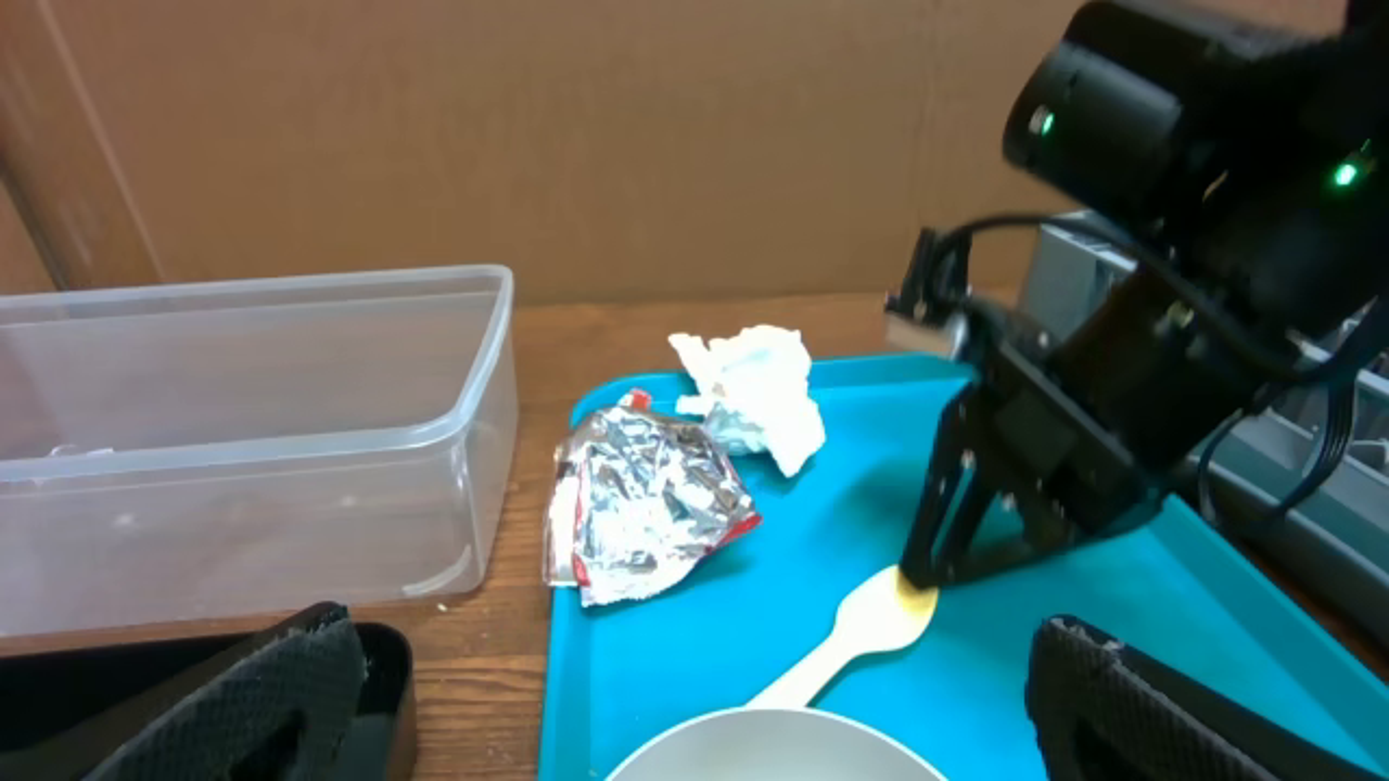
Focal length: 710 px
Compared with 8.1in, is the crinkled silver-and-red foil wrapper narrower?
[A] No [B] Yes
B
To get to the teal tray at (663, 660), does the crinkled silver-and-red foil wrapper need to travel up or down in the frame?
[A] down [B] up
A
